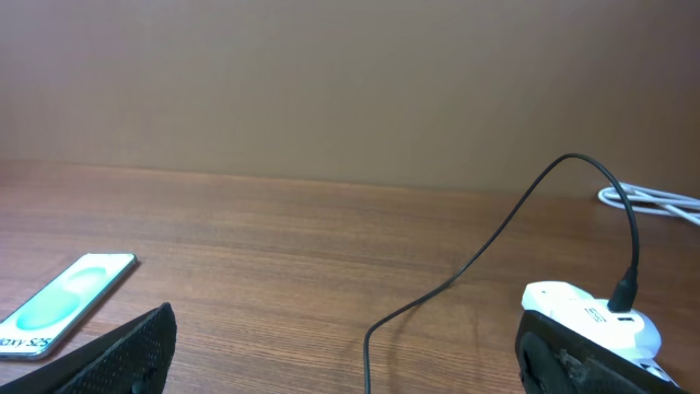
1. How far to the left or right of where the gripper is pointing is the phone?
left: 285 millimeters
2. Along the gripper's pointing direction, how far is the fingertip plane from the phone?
175 millimeters
